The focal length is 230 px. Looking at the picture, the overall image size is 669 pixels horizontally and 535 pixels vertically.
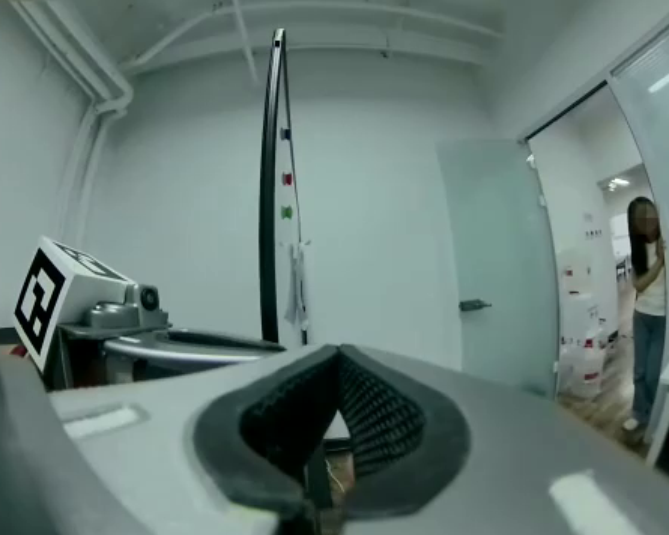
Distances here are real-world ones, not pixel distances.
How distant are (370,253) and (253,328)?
3.213 ft

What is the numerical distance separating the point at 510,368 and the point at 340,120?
2506mm

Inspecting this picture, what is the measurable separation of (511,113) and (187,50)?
315.7 centimetres

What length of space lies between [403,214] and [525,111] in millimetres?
1574

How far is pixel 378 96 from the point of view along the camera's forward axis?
1692 mm

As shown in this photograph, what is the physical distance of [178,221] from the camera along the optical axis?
1.51 m

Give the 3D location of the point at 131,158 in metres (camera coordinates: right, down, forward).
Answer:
(-1.812, -0.891, 1.470)

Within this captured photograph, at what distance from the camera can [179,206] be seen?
1510 millimetres

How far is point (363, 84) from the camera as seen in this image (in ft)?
5.54

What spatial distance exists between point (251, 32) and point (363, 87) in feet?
3.76

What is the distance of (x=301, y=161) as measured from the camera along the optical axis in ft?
5.29

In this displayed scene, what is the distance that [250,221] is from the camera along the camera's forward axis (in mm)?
1559

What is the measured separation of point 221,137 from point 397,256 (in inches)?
66.84

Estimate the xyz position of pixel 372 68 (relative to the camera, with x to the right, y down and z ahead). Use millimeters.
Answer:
(369, -1939, 1707)

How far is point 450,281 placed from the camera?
65.06 inches

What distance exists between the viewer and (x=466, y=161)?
162.0cm

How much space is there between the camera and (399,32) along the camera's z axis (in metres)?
1.38

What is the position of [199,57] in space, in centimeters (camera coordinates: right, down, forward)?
(-144.9, -211.7, 155.9)
